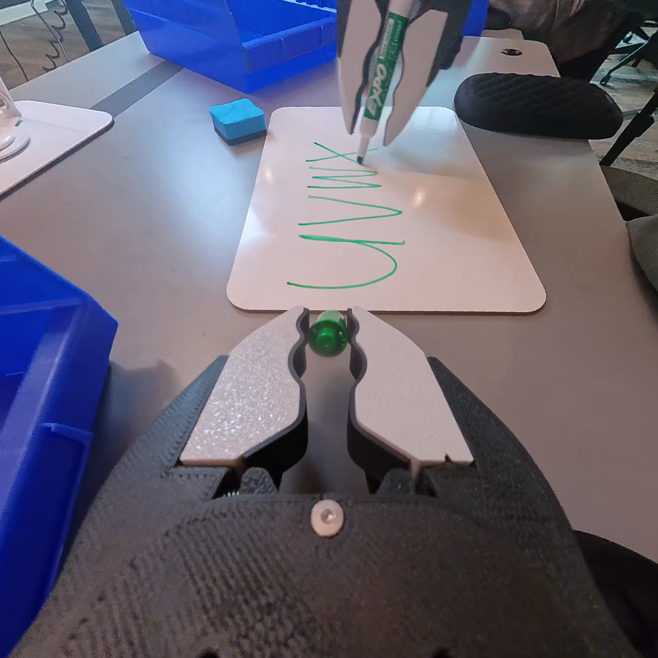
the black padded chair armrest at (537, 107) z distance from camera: 31.5 cm
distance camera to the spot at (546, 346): 17.8 cm
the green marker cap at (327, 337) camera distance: 11.9 cm
